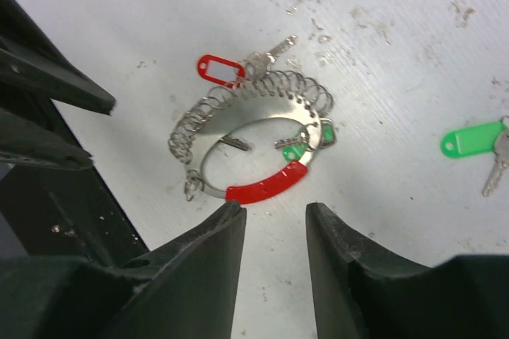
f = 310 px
Prompt: How far in front of the tool tip does the red key tag at [221, 70] sit along the gripper's axis, ignoring sideways offset?
Response: Measured along the approach axis, the fingertips are short of the red key tag at [221, 70] by 166 mm.

Prompt: Do I correct left or right to get aligned with the red key tag at [221, 70]?
Response: To center on the red key tag at [221, 70], the arm must translate left.

Prompt: How far forward until the jaws are level with the green-tagged key at [469, 141]?
Response: For the fingertips to be even with the green-tagged key at [469, 141], the arm must advance 86 mm.

Prompt: how much to nudge the hand left or right for the green-tagged key at [469, 141]
Response: To be in line with the green-tagged key at [469, 141], the fingertips should slide 149 mm to the right.

